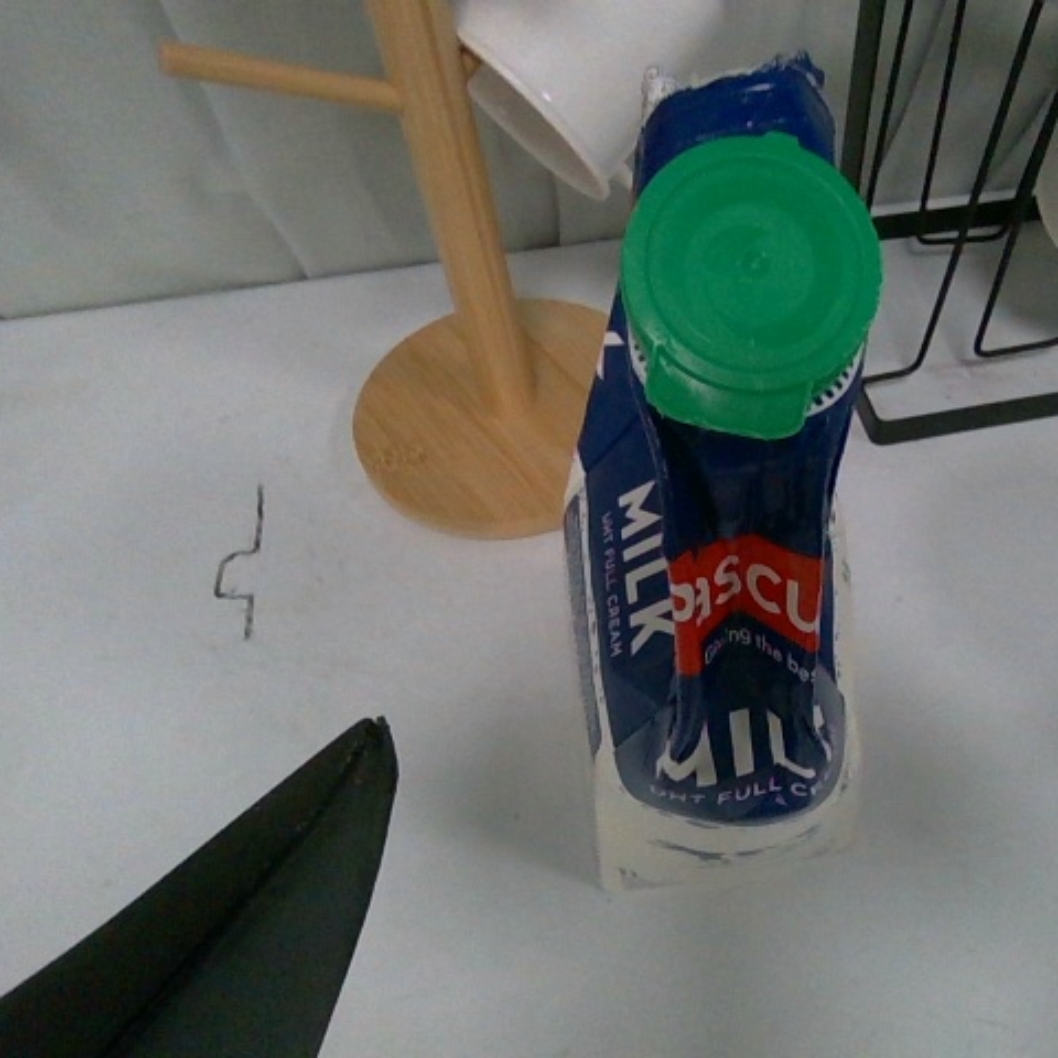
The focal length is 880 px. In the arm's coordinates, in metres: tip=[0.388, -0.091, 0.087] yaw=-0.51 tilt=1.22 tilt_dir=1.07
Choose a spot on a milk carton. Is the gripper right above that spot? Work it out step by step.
Milk carton: pixel (724, 574)
Going straight down, the gripper lands at: (704, 1034)
Error right in the image ≈ 0.000 m
Error up in the image ≈ 0.022 m
Image right, in the arm's axes = (cos(yaw), sin(yaw)) = (cos(-0.51), sin(-0.51)) = (0.873, -0.488)
Image up, in the arm's axes = (-sin(yaw), cos(yaw)) = (0.488, 0.873)
Move = error right × image right + error up × image up = 0.000 × (0.873, -0.488) + 0.022 × (0.488, 0.873) = (0.011, 0.019) m
New position = tip + move = (0.388, -0.091) + (0.011, 0.019) = (0.399, -0.072) m
Distance to move = √(0.011² + 0.019²) = 0.022 m
Lined up (within 0.02 m)? 0.022 ≥ 0.02, so no
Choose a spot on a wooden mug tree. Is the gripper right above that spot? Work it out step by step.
Wooden mug tree: pixel (448, 265)
Going straight down, the gripper lands at: (704, 1034)
Error right in the image ≈ -0.077 m
Error up in the image ≈ 0.202 m
Image right, in the arm's axes = (cos(yaw), sin(yaw)) = (cos(-0.51), sin(-0.51)) = (0.873, -0.488)
Image up, in the arm's axes = (-sin(yaw), cos(yaw)) = (0.488, 0.873)
Move = error right × image right + error up × image up = -0.077 × (0.873, -0.488) + 0.202 × (0.488, 0.873) = (0.031, 0.214) m
New position = tip + move = (0.388, -0.091) + (0.031, 0.214) = (0.419, 0.123) m
Distance to move = √(0.031² + 0.214²) = 0.216 m
Lined up (within 0.02 m)? 0.216 ≥ 0.02, so no
